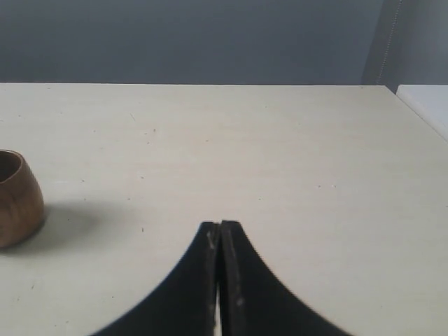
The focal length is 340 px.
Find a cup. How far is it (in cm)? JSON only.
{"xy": [17, 199], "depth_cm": 30.7}
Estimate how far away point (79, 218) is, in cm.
36.3
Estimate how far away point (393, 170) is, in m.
0.451
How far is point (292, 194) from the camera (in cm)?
40.7
